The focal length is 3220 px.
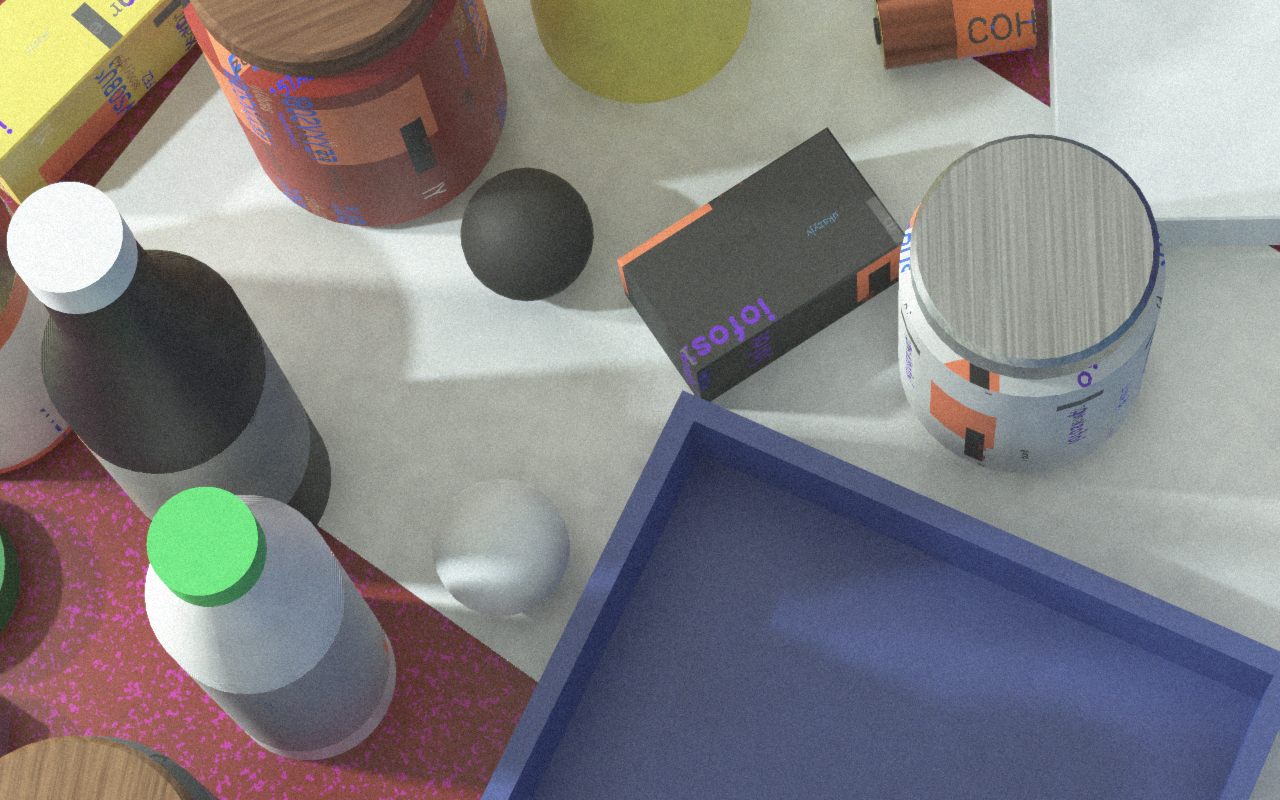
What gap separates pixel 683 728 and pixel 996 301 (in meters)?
0.176

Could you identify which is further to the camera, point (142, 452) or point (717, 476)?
point (717, 476)

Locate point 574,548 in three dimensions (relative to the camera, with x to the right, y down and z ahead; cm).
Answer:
(-2.1, 4.7, 102.4)

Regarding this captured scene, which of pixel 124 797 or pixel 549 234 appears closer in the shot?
pixel 124 797

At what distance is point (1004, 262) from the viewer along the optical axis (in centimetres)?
92.8

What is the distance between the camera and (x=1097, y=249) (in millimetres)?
927

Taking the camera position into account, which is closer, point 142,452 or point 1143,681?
point 142,452

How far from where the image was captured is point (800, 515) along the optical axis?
101.8 cm

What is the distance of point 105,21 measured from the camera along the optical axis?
104.4cm

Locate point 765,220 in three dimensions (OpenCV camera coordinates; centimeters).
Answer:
(4.0, -5.7, 101.4)

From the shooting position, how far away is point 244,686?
2.969 ft

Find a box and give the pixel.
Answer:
[764,266]

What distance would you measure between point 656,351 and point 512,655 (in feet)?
0.360

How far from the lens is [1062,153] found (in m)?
0.936

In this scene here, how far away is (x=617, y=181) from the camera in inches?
41.71

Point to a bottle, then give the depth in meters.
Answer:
[160, 362], 0.872 meters

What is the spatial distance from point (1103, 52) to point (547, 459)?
22.1 cm

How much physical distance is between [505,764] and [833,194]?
20.8 cm

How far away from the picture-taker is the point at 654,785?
0.996m
